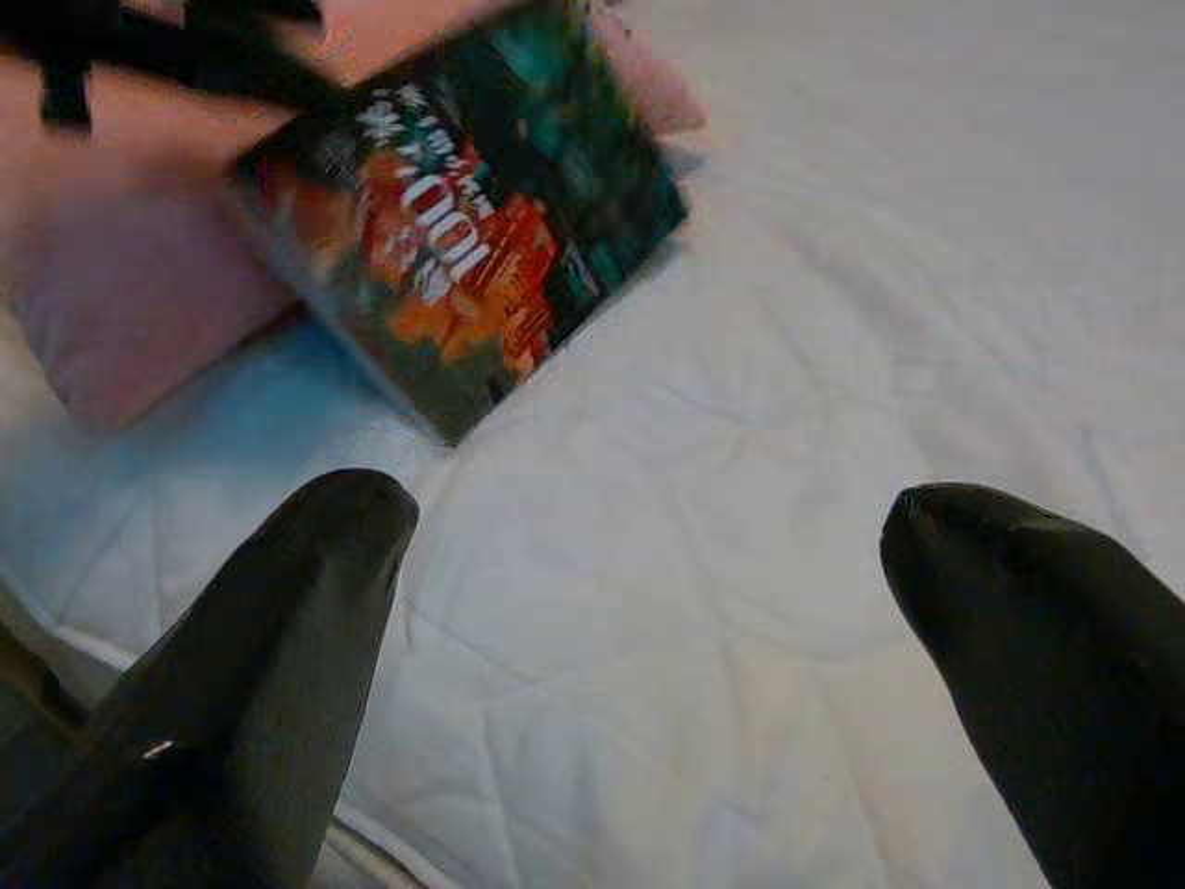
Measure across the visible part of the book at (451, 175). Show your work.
Real size: about 13.9 cm
Opposite edges: (387, 71), (557, 347)
Apparent size = sqrt((557 - 387)^2 + (347 - 71)^2) = 324 px
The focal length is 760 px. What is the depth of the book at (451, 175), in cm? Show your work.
Distance from the camera = focal length * real size / apparent size = 760 * 13.9 / 324 = 32.6 cm
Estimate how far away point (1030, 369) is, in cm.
34.7
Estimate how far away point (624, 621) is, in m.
0.264
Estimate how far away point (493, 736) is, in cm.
25.1
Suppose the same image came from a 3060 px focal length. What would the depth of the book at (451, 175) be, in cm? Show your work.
Distance from the camera = focal length * real size / apparent size = 3060 * 13.9 / 324 = 131.3 cm
